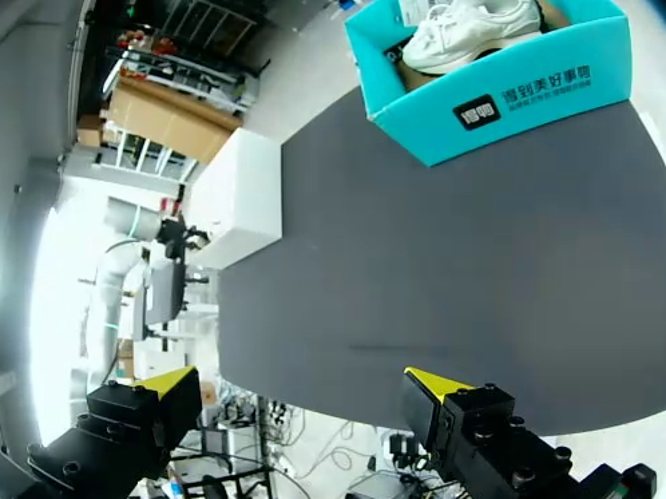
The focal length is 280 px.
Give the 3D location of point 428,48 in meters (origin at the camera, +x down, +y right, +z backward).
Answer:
(-0.346, 0.173, -0.378)

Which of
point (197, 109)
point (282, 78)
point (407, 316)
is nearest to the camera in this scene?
point (407, 316)

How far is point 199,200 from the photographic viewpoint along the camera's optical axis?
84.1 centimetres

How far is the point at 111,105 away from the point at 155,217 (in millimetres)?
3204

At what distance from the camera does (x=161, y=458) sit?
0.195ft

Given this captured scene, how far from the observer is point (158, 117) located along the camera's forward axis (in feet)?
9.009

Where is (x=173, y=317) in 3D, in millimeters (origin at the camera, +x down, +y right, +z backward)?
(409, -977, -1505)

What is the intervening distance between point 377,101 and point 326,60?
2.347 m

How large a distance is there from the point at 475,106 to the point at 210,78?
12.213 feet

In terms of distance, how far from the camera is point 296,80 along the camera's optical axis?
246.7cm

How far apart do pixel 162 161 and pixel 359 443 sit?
4.847 meters

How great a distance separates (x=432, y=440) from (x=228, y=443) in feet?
7.006

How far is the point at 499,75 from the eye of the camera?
0.234 metres

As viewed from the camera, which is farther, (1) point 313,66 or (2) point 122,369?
(2) point 122,369

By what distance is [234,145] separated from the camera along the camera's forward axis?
690 mm

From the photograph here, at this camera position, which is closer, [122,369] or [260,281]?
[260,281]

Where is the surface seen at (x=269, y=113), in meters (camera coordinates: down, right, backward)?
(-1.479, -0.643, -2.743)

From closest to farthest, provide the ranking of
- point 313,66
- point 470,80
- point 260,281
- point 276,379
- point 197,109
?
point 470,80
point 276,379
point 260,281
point 313,66
point 197,109

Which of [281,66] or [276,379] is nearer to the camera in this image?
[276,379]

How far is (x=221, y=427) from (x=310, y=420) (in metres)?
0.717

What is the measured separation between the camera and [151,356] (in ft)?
9.800

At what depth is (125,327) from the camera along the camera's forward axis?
10.235 feet

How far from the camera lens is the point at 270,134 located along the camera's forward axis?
261.2 cm
